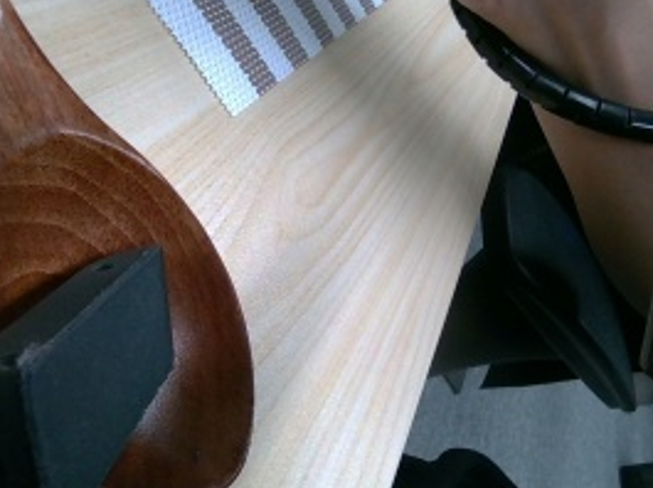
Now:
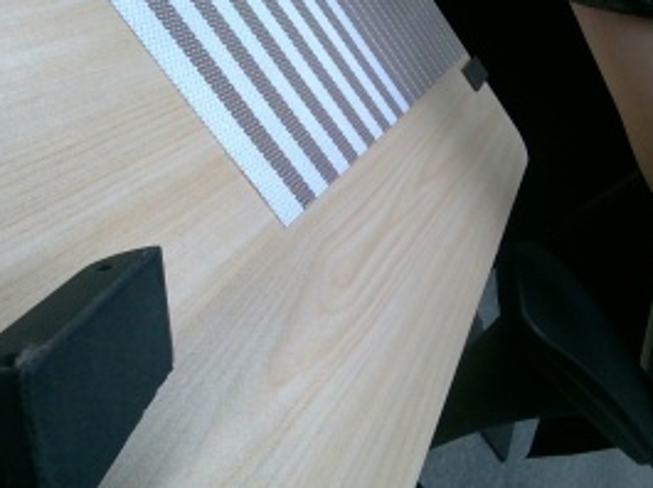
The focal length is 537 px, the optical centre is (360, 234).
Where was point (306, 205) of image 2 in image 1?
[263, 91]
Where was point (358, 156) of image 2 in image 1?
[335, 38]
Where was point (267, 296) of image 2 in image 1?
[202, 212]
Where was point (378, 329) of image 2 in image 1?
[355, 262]
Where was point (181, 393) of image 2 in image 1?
hidden
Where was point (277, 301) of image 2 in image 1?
[217, 220]
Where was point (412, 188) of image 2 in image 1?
[400, 89]
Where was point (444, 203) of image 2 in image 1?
[436, 112]
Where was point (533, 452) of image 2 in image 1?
[486, 383]
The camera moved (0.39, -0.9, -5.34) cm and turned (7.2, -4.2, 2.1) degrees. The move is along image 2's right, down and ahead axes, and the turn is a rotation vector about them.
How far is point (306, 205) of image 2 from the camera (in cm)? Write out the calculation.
Match in image 1: (263, 91)
Lens distortion: small
Corrected for the turn = (263, 91) rotated by (-7.2, 4.2, -2.1) degrees = (301, 165)
Parallax in y = 165 - 205 = -40 px
Pixels from centre = 165 - 234 = -69 px
Depth = (focal length * move down - pixels from centre * move ahead) / parallax = (537 * (-0.9) - (-69) * (-5.34)) / (-40) = (-483.3 - 368.46) / (-40) = -851.76 / (-40) = 21.3 cm
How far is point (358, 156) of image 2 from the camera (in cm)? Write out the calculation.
Match in image 1: (335, 38)
Lens distortion: small
Corrected for the turn = (335, 38) rotated by (-7.2, 4.2, -2.1) degrees = (369, 112)
Parallax in y = 112 - 156 = -44 px
Pixels from centre = 112 - 234 = -122 px
Depth = (focal length * move down - pixels from centre * move ahead) / parallax = (537 * (-0.9) - (-122) * (-5.34)) / (-44) = (-483.3 - 651.48) / (-44) = -1134.78 / (-44) = 25.8 cm
